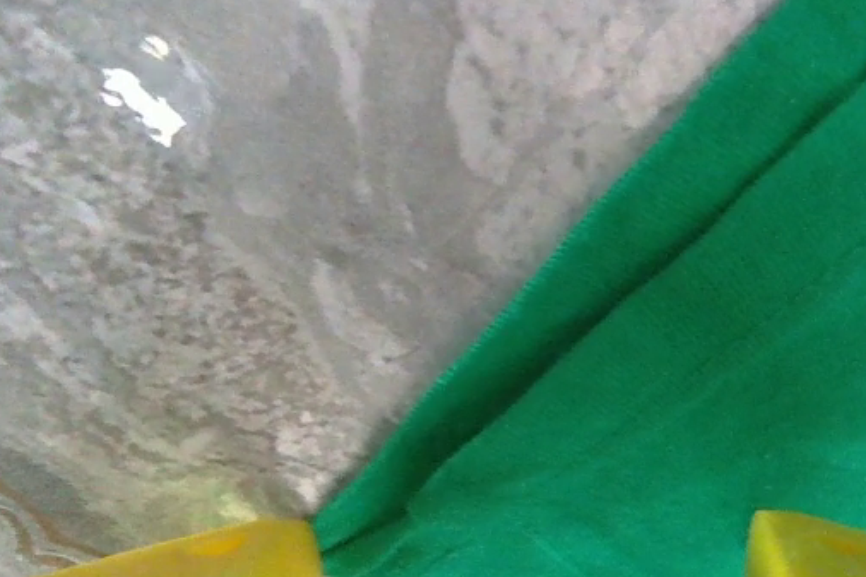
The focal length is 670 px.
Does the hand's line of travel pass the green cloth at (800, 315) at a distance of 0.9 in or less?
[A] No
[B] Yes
A
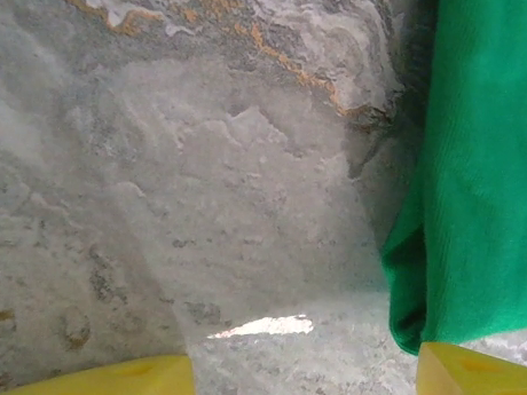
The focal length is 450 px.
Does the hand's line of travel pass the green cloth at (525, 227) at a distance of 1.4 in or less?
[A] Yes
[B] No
B
